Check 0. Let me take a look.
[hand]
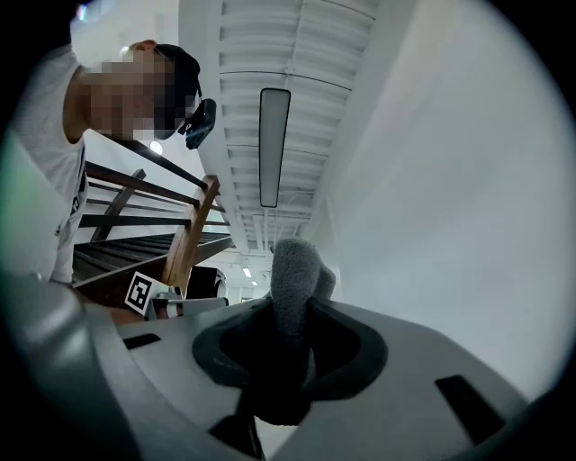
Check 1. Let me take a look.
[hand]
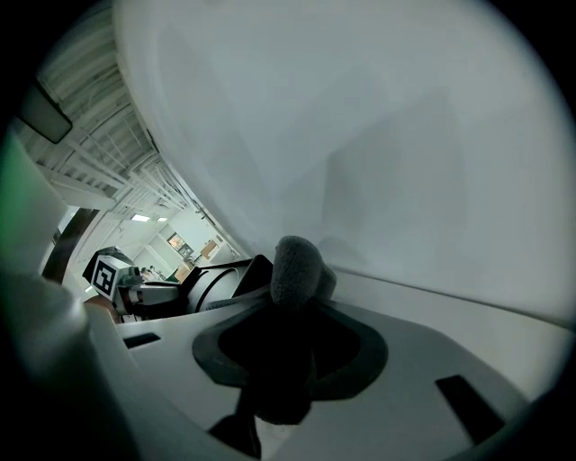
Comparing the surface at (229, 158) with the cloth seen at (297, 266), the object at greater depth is the surface at (229, 158).
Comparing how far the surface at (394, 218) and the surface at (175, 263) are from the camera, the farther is the surface at (175, 263).
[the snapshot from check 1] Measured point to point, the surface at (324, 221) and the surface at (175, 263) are 7497 millimetres apart.
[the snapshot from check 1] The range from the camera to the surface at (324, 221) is 151 millimetres.
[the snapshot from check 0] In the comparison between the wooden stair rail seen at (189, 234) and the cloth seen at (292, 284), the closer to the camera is the cloth.
